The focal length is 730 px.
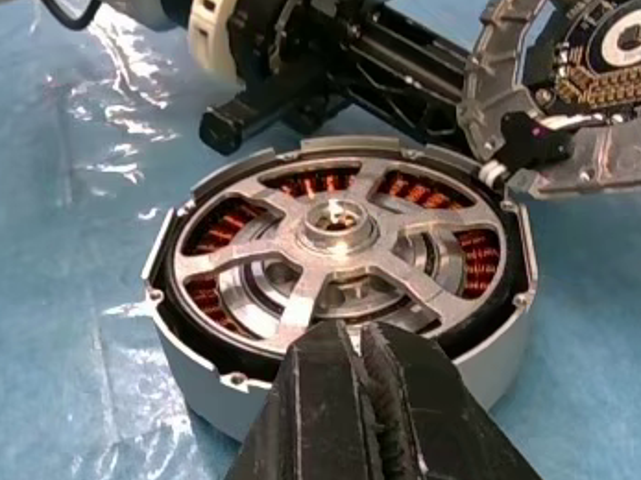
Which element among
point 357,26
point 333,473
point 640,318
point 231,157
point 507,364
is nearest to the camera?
point 333,473

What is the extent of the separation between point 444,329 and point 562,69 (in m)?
0.087

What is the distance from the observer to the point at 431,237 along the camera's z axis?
18.2cm

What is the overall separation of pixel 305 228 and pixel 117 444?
0.071 m

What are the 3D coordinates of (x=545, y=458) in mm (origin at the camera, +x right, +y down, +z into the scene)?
(51, 50, 165)

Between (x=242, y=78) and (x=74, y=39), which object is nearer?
(x=242, y=78)

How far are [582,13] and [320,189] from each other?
84mm

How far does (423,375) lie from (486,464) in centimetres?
1.4

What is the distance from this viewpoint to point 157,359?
7.75 inches

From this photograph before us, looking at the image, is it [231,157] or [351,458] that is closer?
[351,458]

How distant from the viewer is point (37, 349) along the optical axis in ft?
0.665

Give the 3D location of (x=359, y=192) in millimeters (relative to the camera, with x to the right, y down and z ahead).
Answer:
(10, -12, 194)

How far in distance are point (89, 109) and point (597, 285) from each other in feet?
0.697

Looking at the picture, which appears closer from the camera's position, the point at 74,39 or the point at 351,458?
the point at 351,458

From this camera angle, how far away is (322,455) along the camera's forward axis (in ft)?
0.222

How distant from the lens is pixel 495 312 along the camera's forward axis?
6.23 inches

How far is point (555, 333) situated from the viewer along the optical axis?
194 mm

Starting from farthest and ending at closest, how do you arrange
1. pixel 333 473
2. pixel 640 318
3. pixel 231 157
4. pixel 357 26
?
pixel 231 157 → pixel 357 26 → pixel 640 318 → pixel 333 473

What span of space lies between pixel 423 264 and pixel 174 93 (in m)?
0.175

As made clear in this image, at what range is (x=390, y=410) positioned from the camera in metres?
0.076

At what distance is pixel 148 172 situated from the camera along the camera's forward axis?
266 mm

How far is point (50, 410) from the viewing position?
0.608 ft

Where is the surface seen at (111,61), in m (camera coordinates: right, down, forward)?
(-0.097, -0.083, 0.339)
